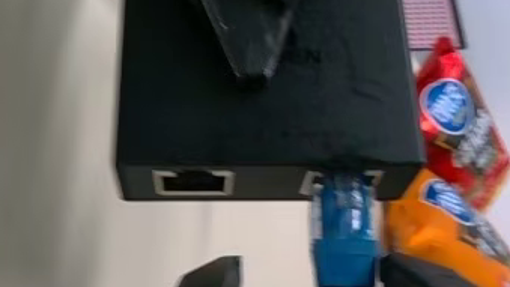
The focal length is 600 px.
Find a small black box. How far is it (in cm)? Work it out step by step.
Pixel: (197, 134)
Endpoints: (121, 81), (412, 81)
Span in the image = 412 − 121 = 291 px
Real span ≈ 5.7 cm
Depth = focal length × real span / span in the image = 600 × 5.7 / 291 = 11.8 cm
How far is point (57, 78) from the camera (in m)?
0.233
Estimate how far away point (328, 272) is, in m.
0.107
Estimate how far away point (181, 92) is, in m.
0.112
